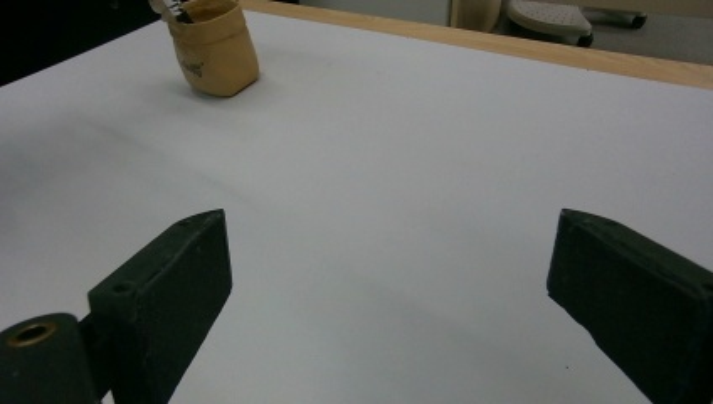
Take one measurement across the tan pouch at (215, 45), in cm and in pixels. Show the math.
Real size ~ 7.7 cm
Endpoints: (177, 58), (249, 35)
Apparent size = sqrt((249 - 177)**2 + (58 - 35)**2) = 76 px
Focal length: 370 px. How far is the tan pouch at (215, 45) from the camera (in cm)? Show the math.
Distance = focal length * real size / apparent size = 370 * 7.7 / 76 = 37.5 cm
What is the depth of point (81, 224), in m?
0.274
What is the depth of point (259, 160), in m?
0.306
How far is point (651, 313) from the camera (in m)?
0.068
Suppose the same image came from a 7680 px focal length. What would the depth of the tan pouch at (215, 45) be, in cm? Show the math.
Distance = focal length * real size / apparent size = 7680 * 7.7 / 76 = 778.1 cm
